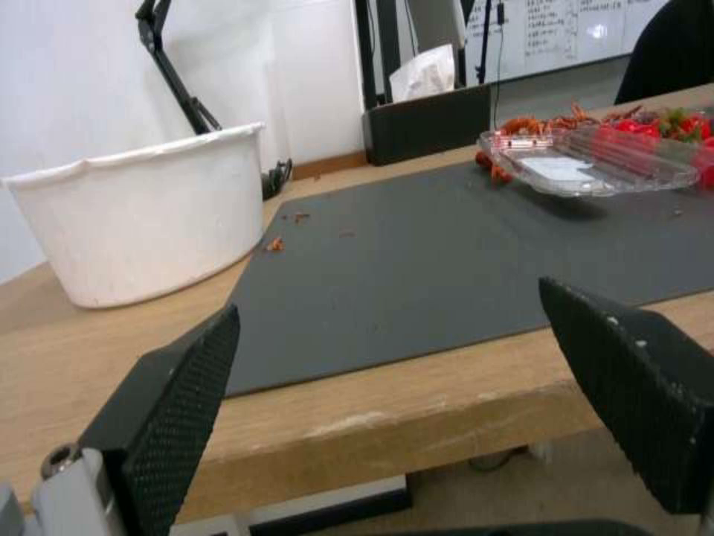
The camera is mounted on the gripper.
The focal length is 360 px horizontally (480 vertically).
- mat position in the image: (387, 224)
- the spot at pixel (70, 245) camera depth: 28.4 centimetres
